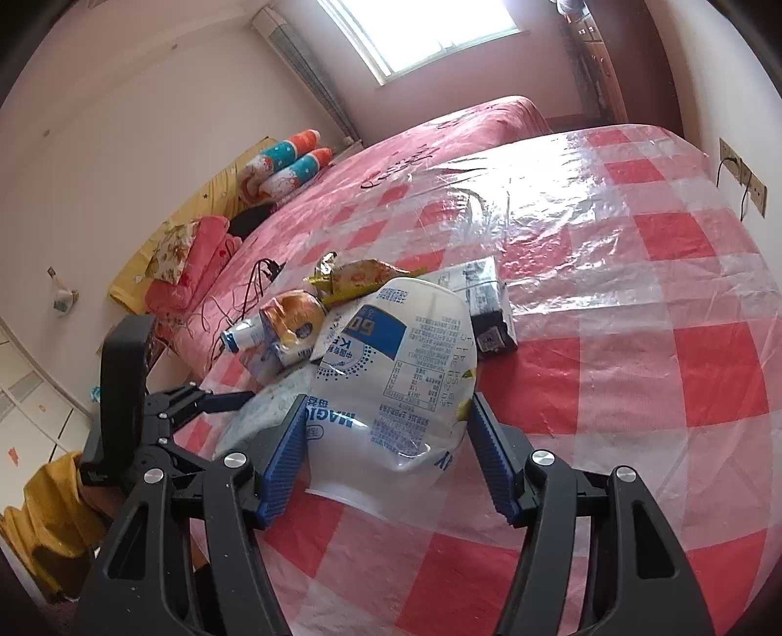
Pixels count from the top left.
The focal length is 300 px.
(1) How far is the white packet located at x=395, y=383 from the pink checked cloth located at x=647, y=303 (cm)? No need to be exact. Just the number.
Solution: 15
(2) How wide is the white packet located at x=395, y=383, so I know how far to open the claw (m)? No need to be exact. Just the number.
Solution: 0.06
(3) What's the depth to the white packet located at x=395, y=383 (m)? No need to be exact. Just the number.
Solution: 0.11
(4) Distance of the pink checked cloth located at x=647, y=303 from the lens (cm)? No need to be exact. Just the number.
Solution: 13
